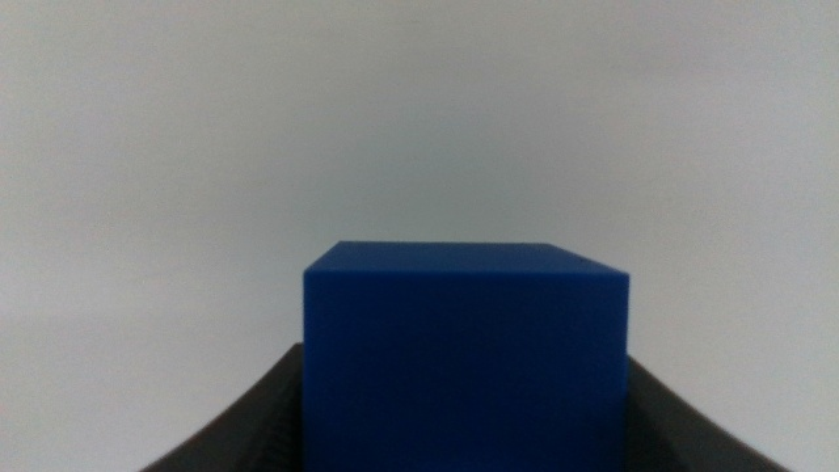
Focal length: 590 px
Give the two-axis move, ignoring depth, that centers the gripper on the blue cube @ x=467, y=354. Answer in a sentence.
The lateral and vertical move bringing the gripper in line with the blue cube @ x=467, y=354 is 0.1 inches to the right and 0.4 inches up.
Depth estimate for the blue cube @ x=467, y=354, please. Answer in a sentence.
In camera coordinates, the blue cube @ x=467, y=354 has a depth of 4.5 inches.
